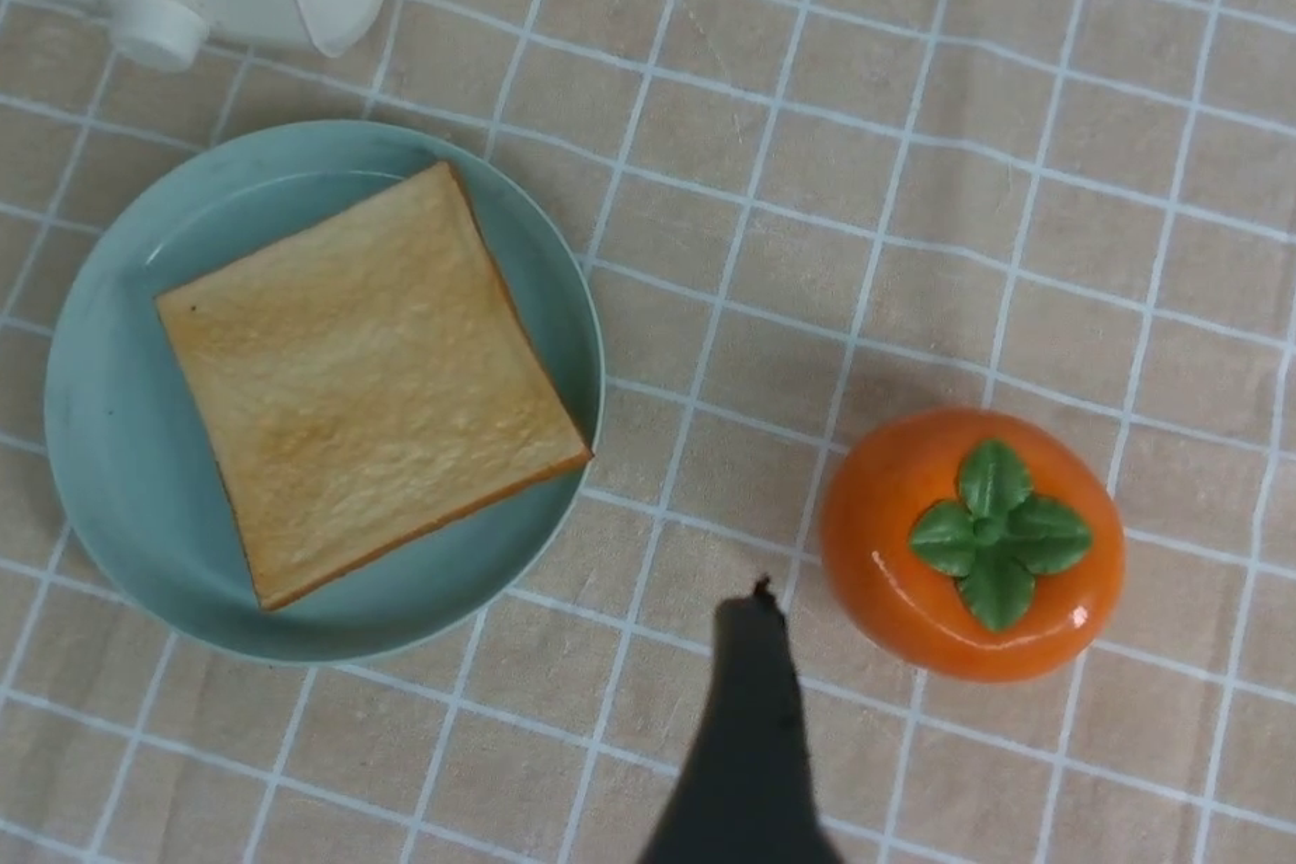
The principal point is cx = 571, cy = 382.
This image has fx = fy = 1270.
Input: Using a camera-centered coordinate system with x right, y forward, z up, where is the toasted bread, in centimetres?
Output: (-6.1, 40.3, -0.8)
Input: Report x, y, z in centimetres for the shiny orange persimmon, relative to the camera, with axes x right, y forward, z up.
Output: (9.5, 37.2, -2.7)
